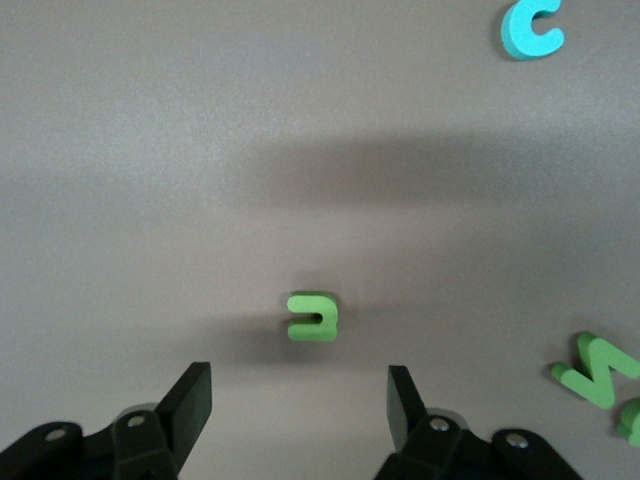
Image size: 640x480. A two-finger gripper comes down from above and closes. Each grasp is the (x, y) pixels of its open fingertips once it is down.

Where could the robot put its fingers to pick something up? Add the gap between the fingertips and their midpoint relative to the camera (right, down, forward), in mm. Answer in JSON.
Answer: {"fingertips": [[267, 313], [358, 314]], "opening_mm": 45, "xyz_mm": [-5, 34, 192]}

